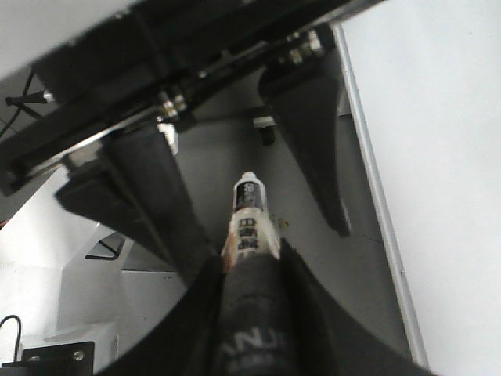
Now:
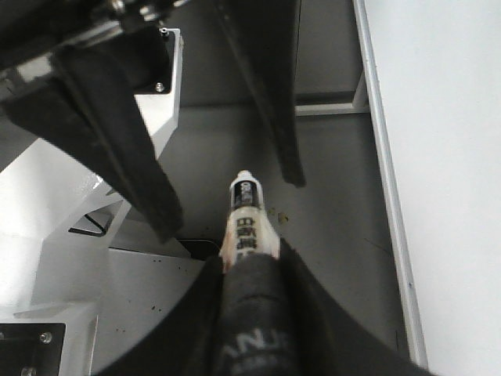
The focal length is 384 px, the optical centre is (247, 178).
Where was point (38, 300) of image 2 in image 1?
[63, 325]
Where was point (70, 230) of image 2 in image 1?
[86, 257]
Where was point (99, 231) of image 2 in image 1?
[112, 255]
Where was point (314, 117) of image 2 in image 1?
hidden
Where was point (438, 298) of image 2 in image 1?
[430, 285]
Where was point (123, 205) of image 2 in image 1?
hidden
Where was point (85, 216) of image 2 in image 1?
[99, 242]
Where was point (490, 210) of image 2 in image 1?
[466, 200]
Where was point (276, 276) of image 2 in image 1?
on the gripper
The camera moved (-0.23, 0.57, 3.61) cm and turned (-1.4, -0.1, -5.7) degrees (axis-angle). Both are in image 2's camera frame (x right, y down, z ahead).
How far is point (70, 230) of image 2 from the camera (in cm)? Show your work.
Same point in image 1: (86, 257)
Lens distortion: small
With the camera's turn undone = (86, 257) rotated by (1.4, 0.1, 5.7) degrees = (81, 231)
Parallax in x = 81 - 70 = 11 px
Pixels from centre = 81 - 247 = -166 px
Depth = (focal length · move right - pixels from centre · move ahead) / parallax = (384 · (-0.23) - (-166) · 3.61) / 11 = (-88.32 - (-599.26)) / 11 = 510.94 / 11 = 46.4 cm
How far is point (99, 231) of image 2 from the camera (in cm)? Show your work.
Same point in image 1: (112, 255)
Lens distortion: small
With the camera's turn undone = (112, 255) rotated by (1.4, 0.1, 5.7) degrees = (107, 232)
Parallax in x = 107 - 99 = 8 px, too small to triangulate
Depth by eye ≈ 50.6 cm
